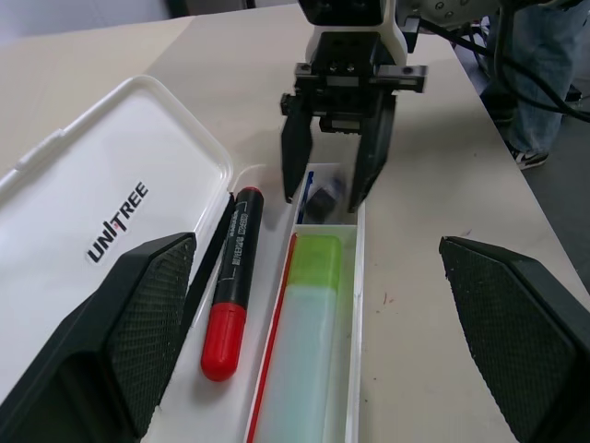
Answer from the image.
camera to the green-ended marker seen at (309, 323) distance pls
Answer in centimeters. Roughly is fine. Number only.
17
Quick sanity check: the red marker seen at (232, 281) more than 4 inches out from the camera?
yes
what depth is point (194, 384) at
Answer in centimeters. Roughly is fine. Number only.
16
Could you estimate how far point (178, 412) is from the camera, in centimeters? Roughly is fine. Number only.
15
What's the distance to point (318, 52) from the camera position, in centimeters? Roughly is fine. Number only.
21
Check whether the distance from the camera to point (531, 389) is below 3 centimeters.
no
